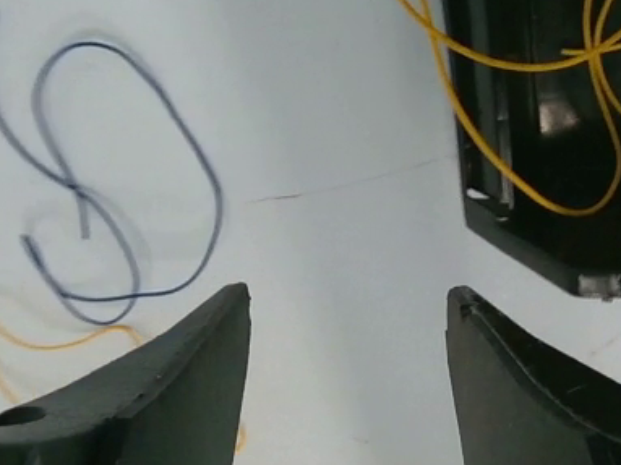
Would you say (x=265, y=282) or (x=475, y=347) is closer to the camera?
(x=475, y=347)

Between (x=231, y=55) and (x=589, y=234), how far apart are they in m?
0.16

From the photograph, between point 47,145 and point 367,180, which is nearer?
point 367,180

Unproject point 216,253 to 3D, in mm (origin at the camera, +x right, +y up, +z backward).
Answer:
(-46, -10, -318)

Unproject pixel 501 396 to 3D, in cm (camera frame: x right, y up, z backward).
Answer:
(2.8, -2.4, -9.3)

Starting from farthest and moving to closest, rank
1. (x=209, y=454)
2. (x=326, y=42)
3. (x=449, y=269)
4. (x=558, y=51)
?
(x=449, y=269) > (x=326, y=42) > (x=558, y=51) > (x=209, y=454)

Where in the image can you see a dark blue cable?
[104, 177]

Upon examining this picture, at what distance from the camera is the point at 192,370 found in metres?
0.10

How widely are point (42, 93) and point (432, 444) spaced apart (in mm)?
261

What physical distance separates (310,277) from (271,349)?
0.168ft

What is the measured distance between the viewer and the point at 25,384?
0.41 meters

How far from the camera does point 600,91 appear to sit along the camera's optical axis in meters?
0.22

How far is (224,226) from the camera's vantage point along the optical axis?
0.31 m

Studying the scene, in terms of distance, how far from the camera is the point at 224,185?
0.30 metres

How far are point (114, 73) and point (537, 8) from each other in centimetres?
18.7

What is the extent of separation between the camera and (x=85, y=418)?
76mm

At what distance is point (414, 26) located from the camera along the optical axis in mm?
240

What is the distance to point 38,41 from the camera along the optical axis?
30.2 cm
